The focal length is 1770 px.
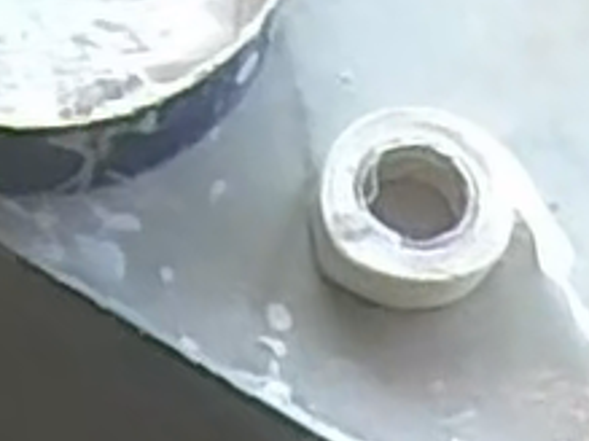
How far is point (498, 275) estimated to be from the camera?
19.55 inches

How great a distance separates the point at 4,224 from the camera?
49.1 centimetres

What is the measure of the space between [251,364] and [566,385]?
0.08 m

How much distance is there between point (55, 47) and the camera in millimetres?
509

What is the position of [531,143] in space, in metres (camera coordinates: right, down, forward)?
(0.068, -0.022, 0.517)

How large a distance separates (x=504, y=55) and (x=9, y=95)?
0.483 feet

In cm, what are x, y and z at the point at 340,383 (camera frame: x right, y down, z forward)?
(1.2, 4.3, 47.9)

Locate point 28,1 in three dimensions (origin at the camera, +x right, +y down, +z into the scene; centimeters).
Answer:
(-7.8, -6.5, 51.7)

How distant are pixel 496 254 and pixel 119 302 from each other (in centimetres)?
10.3

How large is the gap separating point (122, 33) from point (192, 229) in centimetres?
6.4

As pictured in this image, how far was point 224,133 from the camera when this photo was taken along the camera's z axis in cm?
51.1

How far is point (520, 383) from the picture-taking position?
48.6 cm

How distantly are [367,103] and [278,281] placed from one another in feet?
0.21

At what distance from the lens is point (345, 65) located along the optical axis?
0.53 m

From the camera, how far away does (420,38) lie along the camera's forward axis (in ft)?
1.75

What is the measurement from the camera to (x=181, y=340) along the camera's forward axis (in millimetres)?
479

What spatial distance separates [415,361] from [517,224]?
4.9 centimetres

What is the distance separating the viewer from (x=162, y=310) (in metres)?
0.48
